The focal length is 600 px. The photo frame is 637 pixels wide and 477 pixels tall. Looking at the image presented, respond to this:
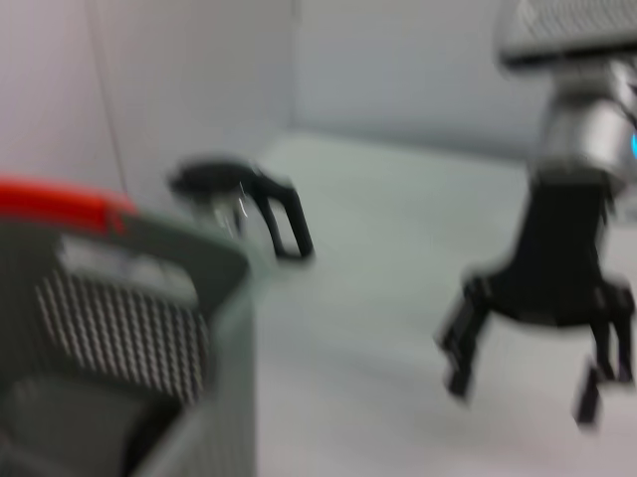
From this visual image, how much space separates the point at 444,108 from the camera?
2.862 ft

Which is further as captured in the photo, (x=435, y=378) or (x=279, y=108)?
(x=279, y=108)

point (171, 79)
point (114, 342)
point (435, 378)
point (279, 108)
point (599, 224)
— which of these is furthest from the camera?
point (279, 108)

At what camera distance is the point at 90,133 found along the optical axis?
52.1 cm

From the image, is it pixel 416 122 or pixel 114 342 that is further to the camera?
pixel 416 122

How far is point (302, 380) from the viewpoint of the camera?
0.518 metres

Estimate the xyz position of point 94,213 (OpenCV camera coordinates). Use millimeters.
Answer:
(-141, -19, 396)

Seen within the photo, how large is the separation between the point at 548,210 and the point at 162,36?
38.9 centimetres

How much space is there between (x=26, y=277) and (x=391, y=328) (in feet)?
1.033

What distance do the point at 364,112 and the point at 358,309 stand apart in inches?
16.18

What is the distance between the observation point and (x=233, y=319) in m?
0.292

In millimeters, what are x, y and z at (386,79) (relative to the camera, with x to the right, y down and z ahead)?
(108, -234, 876)

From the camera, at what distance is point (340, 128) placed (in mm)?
939

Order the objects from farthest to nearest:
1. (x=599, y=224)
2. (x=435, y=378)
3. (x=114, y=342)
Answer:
(x=435, y=378), (x=114, y=342), (x=599, y=224)

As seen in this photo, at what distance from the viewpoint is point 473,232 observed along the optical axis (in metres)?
0.713

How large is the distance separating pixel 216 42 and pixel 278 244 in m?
0.236

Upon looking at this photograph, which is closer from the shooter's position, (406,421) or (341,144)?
(406,421)

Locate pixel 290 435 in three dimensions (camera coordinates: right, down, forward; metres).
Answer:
(-0.017, 0.149, 0.469)

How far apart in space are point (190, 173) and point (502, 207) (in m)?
0.407

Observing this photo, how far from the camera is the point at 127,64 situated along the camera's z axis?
54.3 centimetres

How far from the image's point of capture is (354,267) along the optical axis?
65.6 centimetres

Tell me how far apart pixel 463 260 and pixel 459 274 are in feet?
0.090

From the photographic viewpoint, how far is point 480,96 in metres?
0.849
